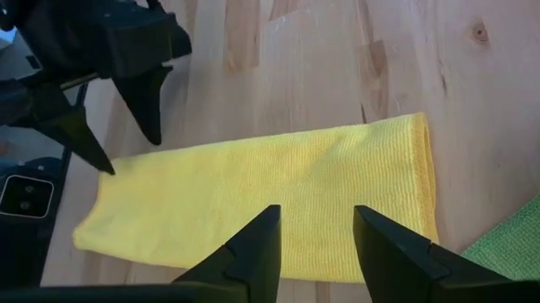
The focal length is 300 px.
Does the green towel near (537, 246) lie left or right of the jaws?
right

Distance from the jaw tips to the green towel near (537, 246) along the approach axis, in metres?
0.031 metres

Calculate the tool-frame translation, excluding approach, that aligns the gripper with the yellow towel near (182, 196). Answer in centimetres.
left 10.4 centimetres; down 5.2 centimetres

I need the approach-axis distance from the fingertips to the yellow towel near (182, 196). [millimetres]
126 millimetres

